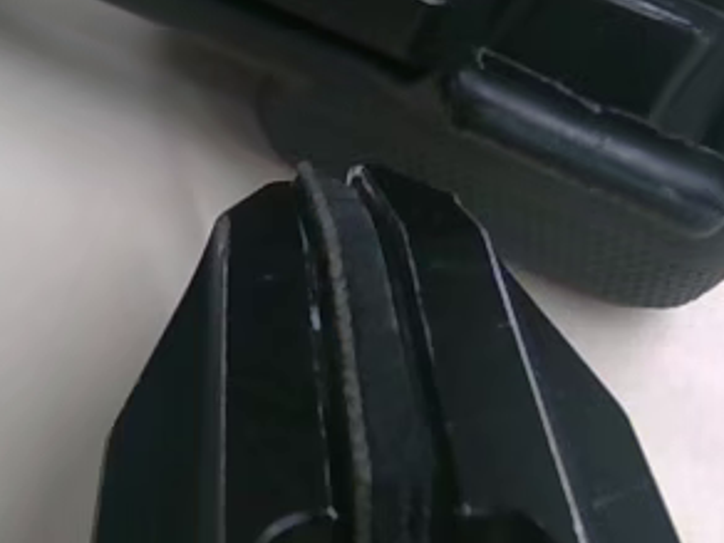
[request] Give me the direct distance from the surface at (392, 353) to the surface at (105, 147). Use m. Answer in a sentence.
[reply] The surface at (392, 353) and the surface at (105, 147) sit about 0.063 m from each other.
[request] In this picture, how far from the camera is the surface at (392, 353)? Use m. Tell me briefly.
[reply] The depth of the surface at (392, 353) is 0.066 m.
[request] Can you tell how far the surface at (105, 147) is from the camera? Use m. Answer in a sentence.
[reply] Measured from the camera, the surface at (105, 147) is 0.116 m away.
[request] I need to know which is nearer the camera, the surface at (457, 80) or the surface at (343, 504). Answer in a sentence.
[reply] Weighing the surface at (457, 80) against the surface at (343, 504) for camera distance, the nearer is the surface at (343, 504).
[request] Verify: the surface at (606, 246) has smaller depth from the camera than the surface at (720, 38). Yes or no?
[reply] No.
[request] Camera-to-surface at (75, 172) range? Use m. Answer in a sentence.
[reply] The surface at (75, 172) lies at roughly 0.113 m from the camera.
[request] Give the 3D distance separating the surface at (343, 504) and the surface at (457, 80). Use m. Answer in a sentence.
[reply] A string stretched from the surface at (343, 504) to the surface at (457, 80) would measure 0.051 m.
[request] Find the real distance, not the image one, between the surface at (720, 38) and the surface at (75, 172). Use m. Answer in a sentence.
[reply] The Euclidean distance from the surface at (720, 38) to the surface at (75, 172) measures 0.071 m.
